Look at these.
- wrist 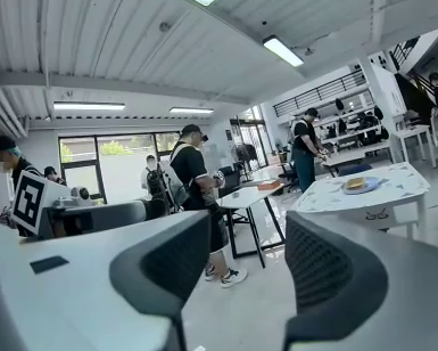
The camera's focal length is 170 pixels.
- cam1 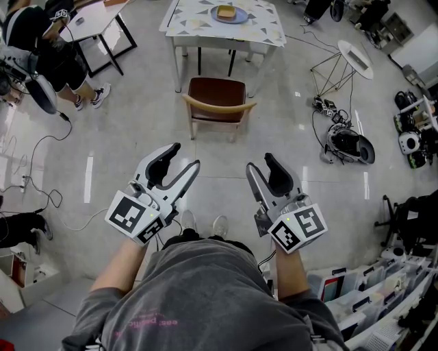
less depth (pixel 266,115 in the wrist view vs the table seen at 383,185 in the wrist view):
The table seen at 383,185 in the wrist view.
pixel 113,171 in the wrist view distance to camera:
4.28 m.
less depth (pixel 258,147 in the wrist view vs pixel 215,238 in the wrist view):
Pixel 215,238 in the wrist view.
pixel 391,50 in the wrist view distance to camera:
3.75 m.
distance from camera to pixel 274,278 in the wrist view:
1.52 m.
